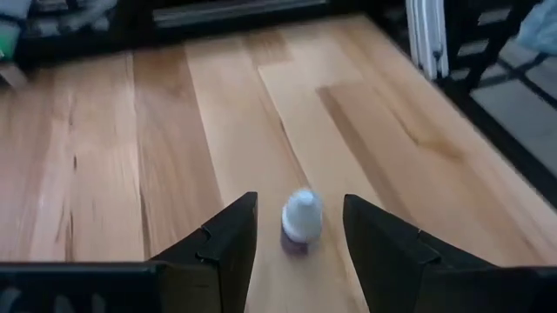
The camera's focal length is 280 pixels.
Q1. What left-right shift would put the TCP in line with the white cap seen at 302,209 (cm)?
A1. 0.1 cm to the left to line up with the white cap seen at 302,209.

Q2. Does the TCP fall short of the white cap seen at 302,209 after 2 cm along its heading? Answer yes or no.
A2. No.

